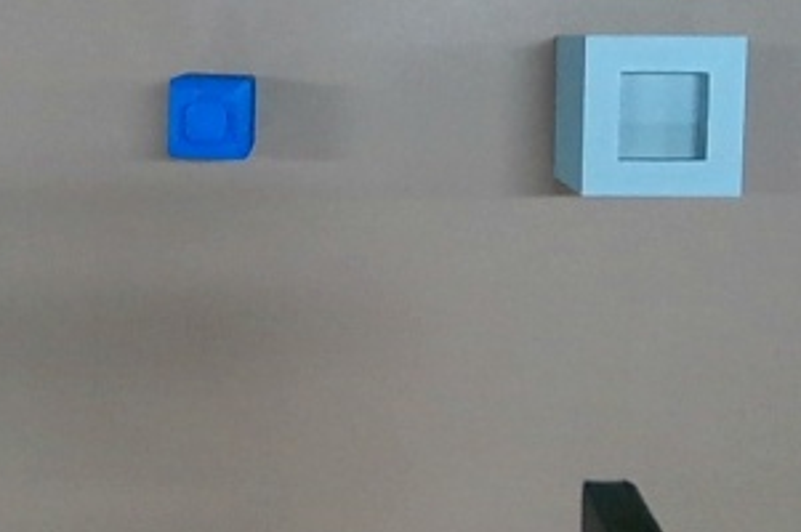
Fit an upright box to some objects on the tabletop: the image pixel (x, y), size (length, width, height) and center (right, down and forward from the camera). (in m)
light blue square block: [637, 115], [0.096, 0.089, 0.080], [0.141, -0.093, 0.608] m

